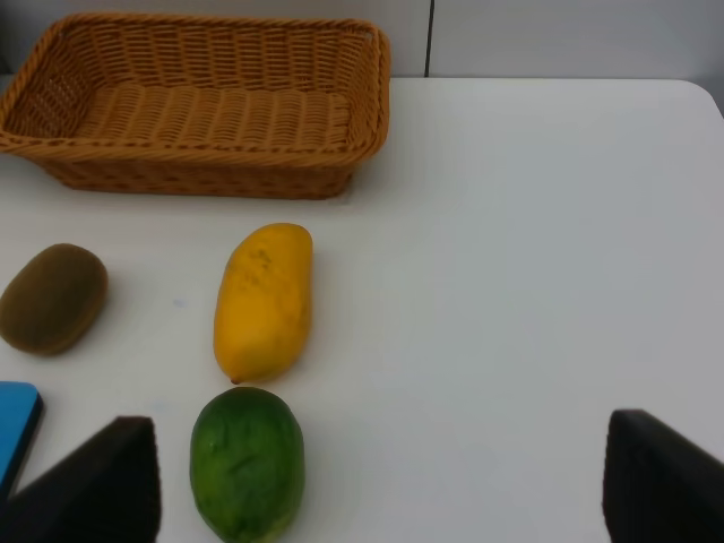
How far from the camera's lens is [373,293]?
472mm

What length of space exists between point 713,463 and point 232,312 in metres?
0.333

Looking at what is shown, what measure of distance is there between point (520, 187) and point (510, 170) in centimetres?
2.1

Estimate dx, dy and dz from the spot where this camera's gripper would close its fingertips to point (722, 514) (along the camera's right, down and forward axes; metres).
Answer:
(0.040, -0.001, -0.035)

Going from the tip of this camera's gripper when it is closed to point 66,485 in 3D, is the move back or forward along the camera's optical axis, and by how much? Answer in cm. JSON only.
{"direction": "back", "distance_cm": 2.8}

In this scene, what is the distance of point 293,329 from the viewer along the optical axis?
41.0 cm

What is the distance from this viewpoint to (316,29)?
56.8 cm

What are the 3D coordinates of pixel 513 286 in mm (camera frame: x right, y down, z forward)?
(107, 7, 475)

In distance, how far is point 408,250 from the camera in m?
0.497

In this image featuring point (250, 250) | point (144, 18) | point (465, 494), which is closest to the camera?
point (465, 494)

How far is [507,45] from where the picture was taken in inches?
23.65

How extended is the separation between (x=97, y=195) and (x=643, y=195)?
1.391ft

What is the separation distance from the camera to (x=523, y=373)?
43.1 centimetres

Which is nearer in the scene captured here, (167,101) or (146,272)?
(146,272)

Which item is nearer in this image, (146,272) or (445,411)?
(445,411)

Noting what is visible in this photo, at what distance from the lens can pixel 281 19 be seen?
565 mm

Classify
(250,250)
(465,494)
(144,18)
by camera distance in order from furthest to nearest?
(144,18)
(250,250)
(465,494)

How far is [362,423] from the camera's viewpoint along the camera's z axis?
40.9 cm

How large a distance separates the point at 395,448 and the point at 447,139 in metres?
0.286

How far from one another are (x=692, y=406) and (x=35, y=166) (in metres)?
0.510

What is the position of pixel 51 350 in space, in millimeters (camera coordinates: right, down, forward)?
(-191, 46, 427)

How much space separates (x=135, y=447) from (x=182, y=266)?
1.289 ft

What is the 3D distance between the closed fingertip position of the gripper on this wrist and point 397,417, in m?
0.297

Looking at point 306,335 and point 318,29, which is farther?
point 318,29

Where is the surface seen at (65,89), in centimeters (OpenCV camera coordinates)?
(-23.9, -15.1, 55.9)

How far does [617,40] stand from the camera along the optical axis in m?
0.593

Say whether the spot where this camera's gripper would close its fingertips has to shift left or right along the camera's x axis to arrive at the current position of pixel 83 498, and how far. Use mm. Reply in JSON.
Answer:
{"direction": "left", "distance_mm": 41}
